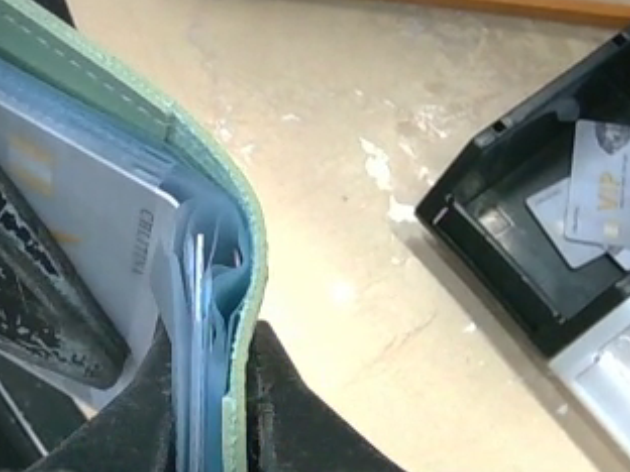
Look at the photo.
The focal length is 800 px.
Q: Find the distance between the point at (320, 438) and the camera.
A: 9.0 centimetres
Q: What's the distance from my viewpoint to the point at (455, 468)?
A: 48.1 centimetres
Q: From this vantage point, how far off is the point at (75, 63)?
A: 11.0 centimetres
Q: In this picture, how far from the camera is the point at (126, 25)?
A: 60.7 centimetres
